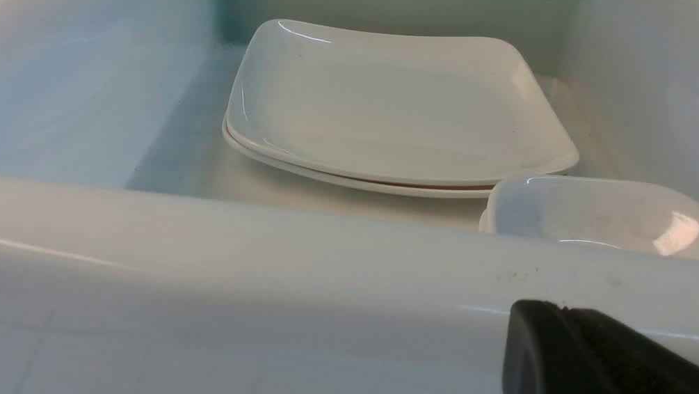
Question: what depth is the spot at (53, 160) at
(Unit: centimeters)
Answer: 32

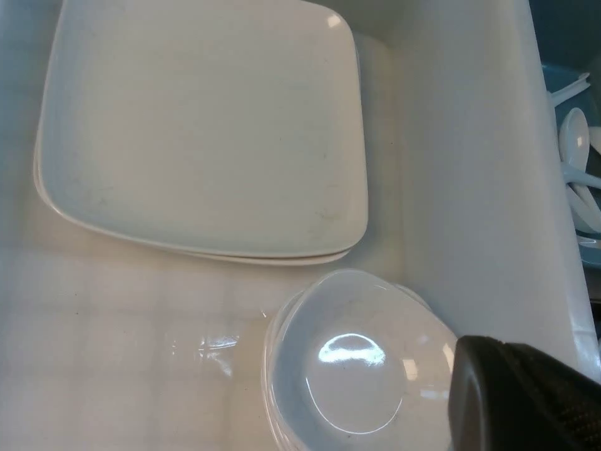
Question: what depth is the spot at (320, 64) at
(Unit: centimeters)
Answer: 49

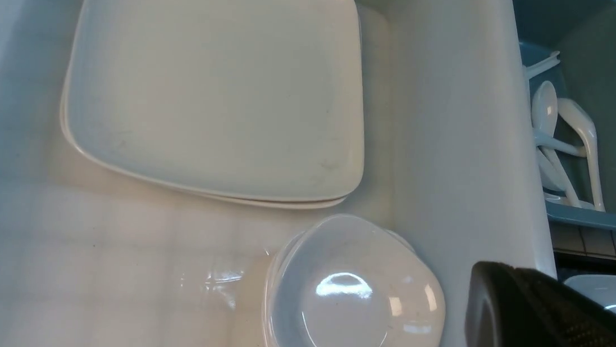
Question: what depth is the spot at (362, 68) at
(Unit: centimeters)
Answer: 52

